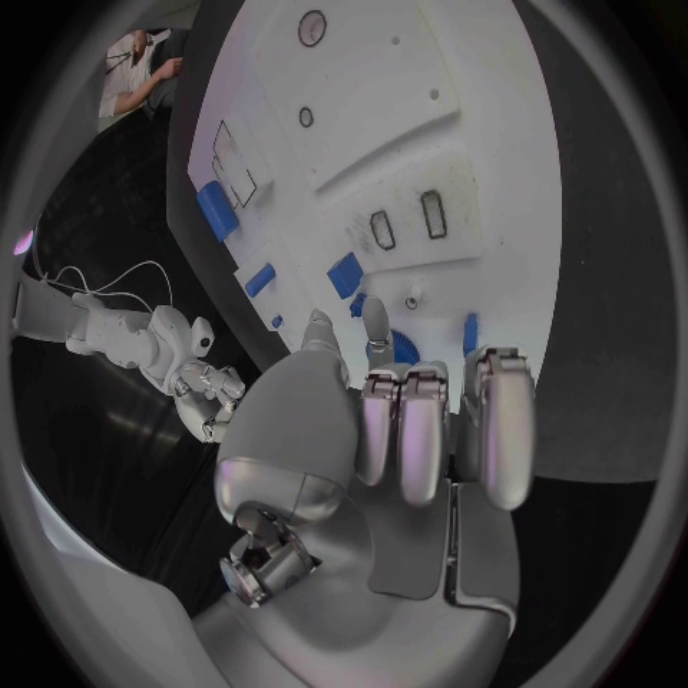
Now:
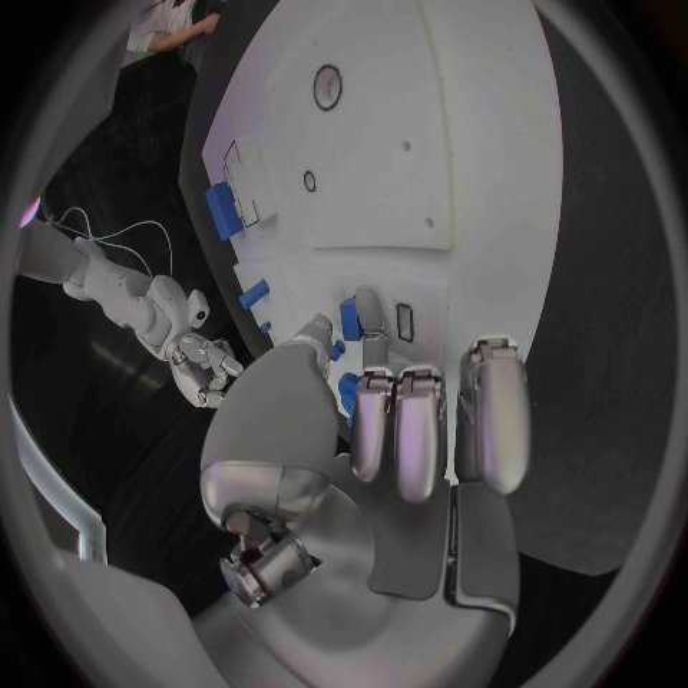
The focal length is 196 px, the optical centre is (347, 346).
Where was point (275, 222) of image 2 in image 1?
[272, 193]
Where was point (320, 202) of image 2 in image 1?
[319, 132]
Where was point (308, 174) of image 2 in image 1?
[304, 110]
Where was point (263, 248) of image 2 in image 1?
[262, 232]
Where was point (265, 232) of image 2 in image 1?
[263, 212]
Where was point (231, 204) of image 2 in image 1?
[224, 200]
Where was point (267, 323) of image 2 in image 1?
[277, 317]
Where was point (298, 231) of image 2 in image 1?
[299, 184]
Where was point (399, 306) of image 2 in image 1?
[424, 197]
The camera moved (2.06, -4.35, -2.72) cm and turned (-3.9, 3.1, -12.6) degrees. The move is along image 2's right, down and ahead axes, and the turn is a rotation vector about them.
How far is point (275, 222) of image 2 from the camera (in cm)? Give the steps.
In image 1: (272, 193)
Lens distortion: too large to triangulate
Depth ≈ 17.2 cm
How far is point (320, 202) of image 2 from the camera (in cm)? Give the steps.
In image 1: (319, 132)
Lens distortion: too large to triangulate
Depth ≈ 11.6 cm
